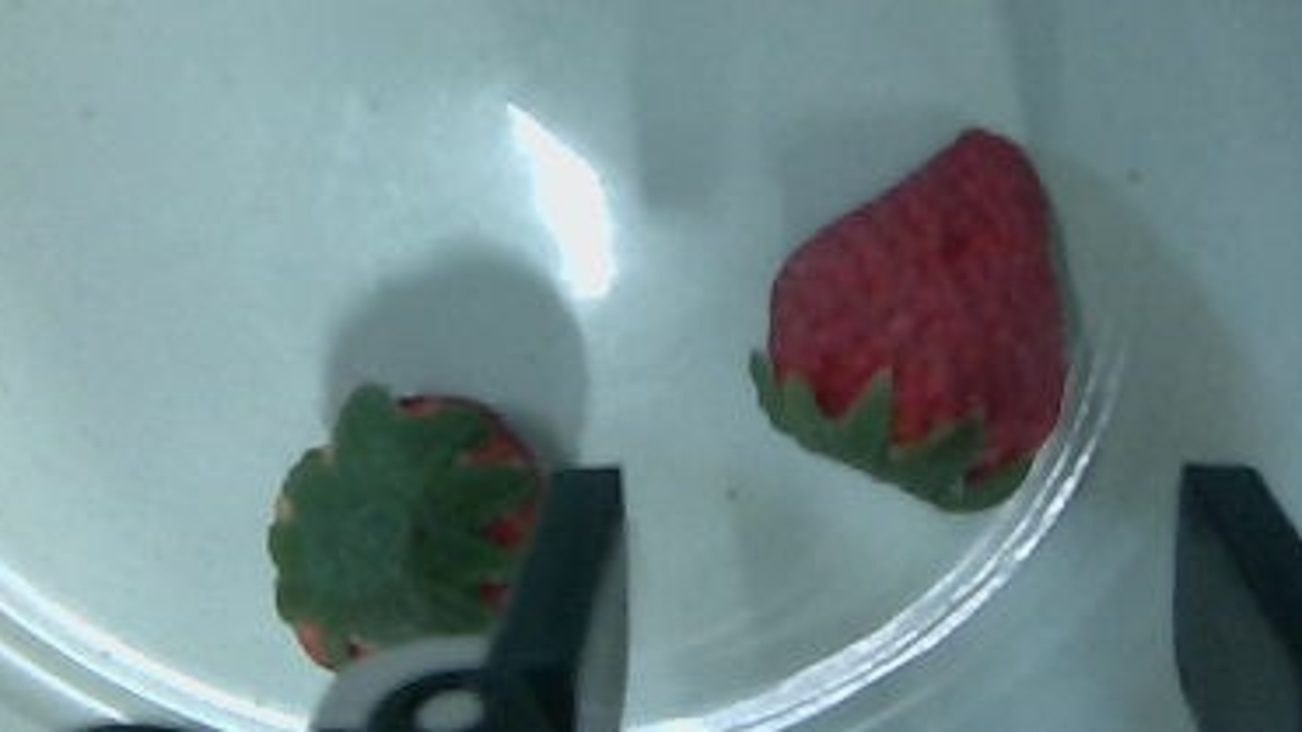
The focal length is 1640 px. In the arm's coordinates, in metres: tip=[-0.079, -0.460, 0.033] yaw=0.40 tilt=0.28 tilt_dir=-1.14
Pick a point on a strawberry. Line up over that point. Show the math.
Strawberry: at (911, 362)
Where the gripper would land: (892, 389)
Offset right in the picture ≈ 0.000 m
Offset up in the picture ≈ 0.024 m
Picture right, in the arm's axes = (cos(yaw), sin(yaw)) = (cos(0.40), sin(0.40)) = (0.921, 0.389)
Picture up, in the arm's axes = (-sin(yaw), cos(yaw)) = (-0.389, 0.921)
Move = offset right × picture right + offset up × picture up = 0.000 × (0.921, 0.389) + 0.024 × (-0.389, 0.921) = (-0.009, 0.022) m
New position = tip + move = (-0.079, -0.460) + (-0.009, 0.022) = (-0.088, -0.438) m
Length of the move = √((-0.009)² + 0.022²) = 0.024 m
Lined up before the move (within 0.02 m)? 0.024 ≥ 0.02, so no
